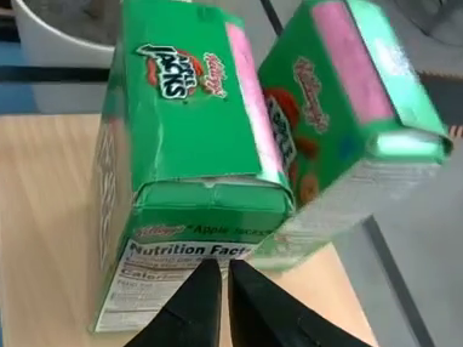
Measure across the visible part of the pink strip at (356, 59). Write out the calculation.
Physical size ≈ 1.2 cm
Edges: (335, 69), (369, 54)
Apparent size = √((369 − 335)² + (69 − 54)²) = 37 px
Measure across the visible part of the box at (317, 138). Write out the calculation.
Physical size ≈ 7.8 cm
Edges: (267, 59), (367, 216)
Apparent size = √((367 − 267)² + (216 − 59)²) = 186 px
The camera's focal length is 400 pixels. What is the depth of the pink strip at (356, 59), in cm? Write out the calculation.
Depth = focal length × physical size / apparent size = 400 × 1.2 / 37 = 13.0 cm
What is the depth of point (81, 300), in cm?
18.9
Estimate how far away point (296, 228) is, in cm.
16.6
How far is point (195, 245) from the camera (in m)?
0.116
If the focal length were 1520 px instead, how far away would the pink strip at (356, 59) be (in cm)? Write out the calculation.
Depth = focal length × physical size / apparent size = 1520 × 1.2 / 37 = 49.3 cm
